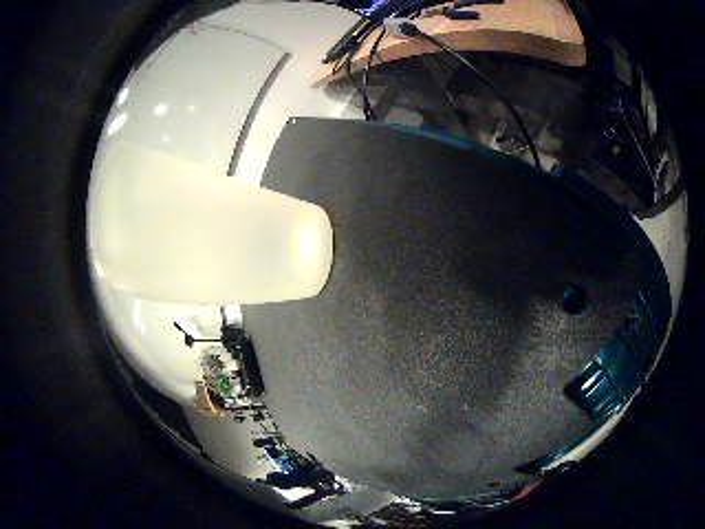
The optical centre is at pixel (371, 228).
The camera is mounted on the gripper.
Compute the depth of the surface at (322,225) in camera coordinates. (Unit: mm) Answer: 99 mm.
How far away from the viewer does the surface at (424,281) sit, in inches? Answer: 2.4 in.
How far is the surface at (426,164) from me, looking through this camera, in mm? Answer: 70 mm.
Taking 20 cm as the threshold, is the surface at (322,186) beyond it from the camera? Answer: No.
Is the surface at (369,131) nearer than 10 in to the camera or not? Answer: Yes.
